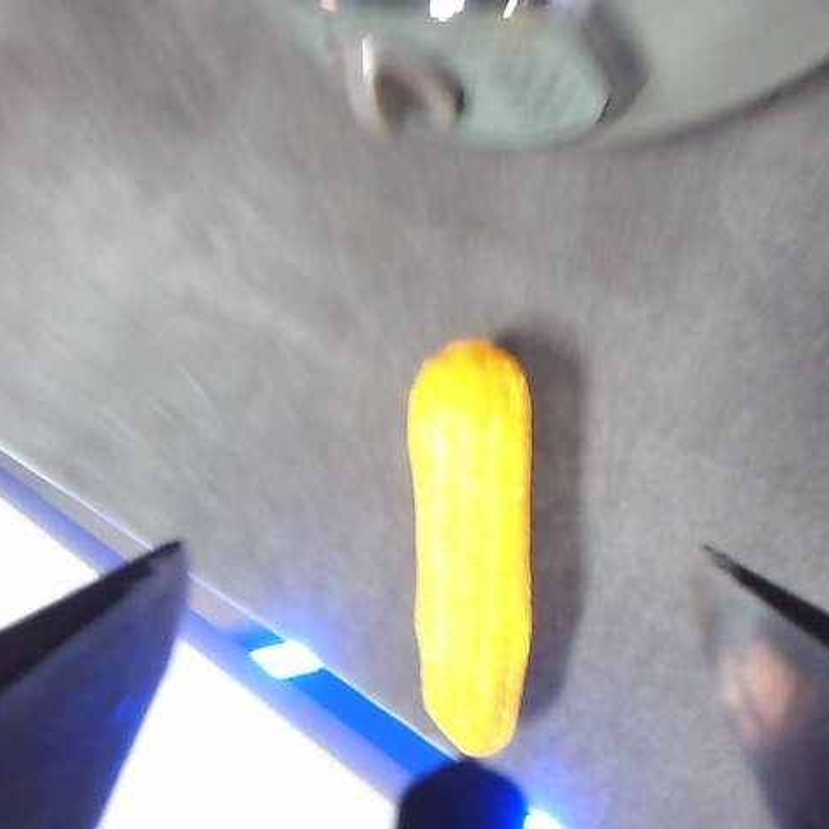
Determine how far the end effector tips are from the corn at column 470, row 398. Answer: 0.118 metres
